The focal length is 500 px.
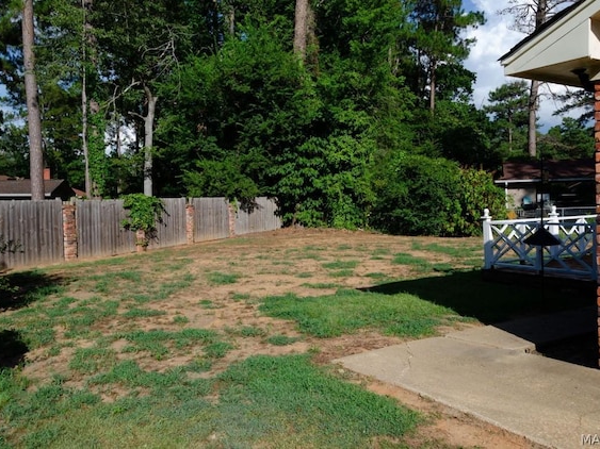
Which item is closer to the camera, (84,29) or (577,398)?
(577,398)

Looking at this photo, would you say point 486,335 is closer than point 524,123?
Yes

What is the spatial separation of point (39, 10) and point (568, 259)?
29314mm

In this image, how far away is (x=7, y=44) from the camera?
110 ft

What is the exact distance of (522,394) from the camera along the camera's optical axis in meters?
4.05

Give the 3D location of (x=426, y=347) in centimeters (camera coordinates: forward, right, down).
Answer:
(549, 139, 135)

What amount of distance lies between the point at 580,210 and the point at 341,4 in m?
20.3

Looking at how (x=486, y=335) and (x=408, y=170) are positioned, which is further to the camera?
(x=408, y=170)

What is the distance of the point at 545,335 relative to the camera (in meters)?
5.72

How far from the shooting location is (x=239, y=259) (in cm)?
1482

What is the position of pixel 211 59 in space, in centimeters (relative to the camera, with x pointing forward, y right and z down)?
(2851, -499, -937)

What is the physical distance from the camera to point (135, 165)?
3392 cm

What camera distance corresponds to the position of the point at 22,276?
481 inches

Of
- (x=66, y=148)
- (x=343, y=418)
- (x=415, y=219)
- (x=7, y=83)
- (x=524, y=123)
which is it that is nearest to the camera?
(x=343, y=418)

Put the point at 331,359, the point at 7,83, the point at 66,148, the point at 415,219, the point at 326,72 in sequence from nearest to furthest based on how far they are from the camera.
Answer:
the point at 331,359, the point at 415,219, the point at 326,72, the point at 7,83, the point at 66,148

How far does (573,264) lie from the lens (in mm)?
9751

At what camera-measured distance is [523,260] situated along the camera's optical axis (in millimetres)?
9377

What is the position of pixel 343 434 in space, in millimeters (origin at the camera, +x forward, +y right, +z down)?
(3481, 304, 1461)

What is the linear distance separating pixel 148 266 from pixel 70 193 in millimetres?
33690

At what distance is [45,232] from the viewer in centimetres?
1508

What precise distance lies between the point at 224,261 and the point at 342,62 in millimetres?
20556

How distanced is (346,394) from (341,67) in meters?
28.4

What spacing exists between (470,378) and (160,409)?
2679mm
